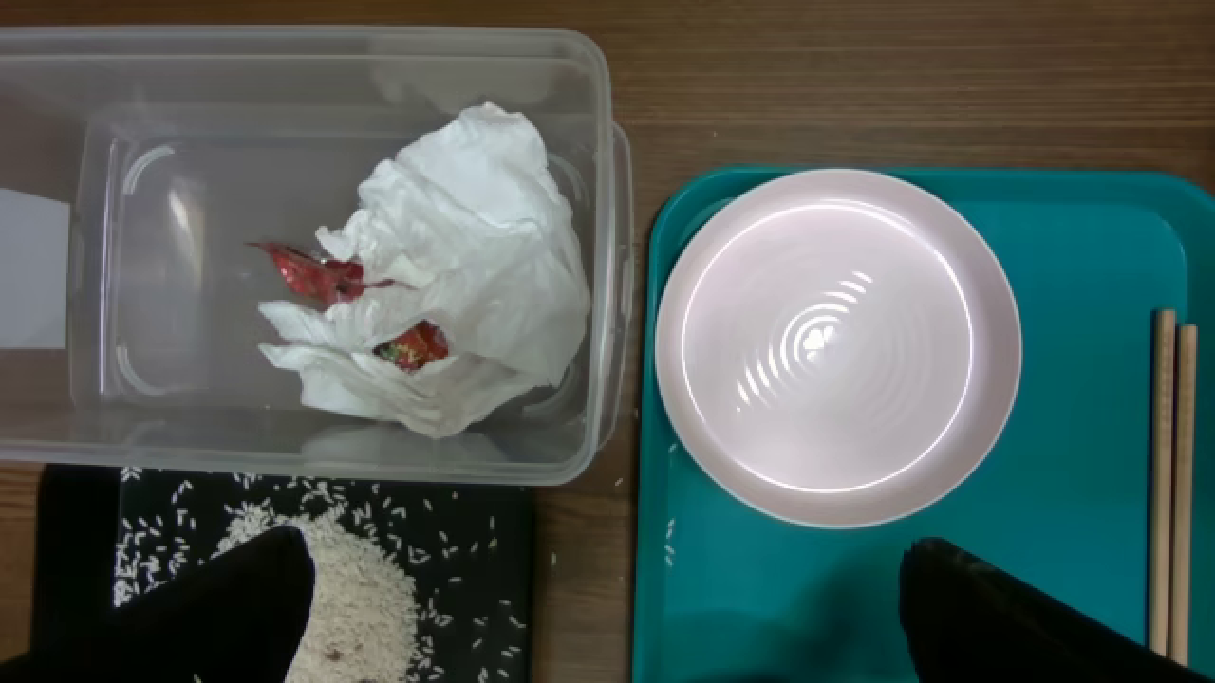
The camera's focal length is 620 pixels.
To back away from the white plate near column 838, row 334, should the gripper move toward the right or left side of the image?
left
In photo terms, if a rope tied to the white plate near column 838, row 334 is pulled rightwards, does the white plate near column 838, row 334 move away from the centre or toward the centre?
away from the centre
